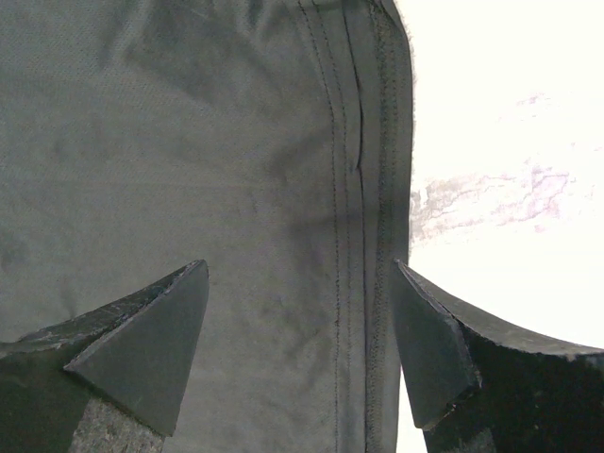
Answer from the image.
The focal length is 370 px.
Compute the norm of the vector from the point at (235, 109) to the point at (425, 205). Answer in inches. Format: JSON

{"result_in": 4.3}

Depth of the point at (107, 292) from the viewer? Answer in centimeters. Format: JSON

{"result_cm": 22.6}

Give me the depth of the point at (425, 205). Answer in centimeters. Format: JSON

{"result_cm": 19.1}

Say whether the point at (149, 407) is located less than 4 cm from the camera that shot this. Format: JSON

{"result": false}

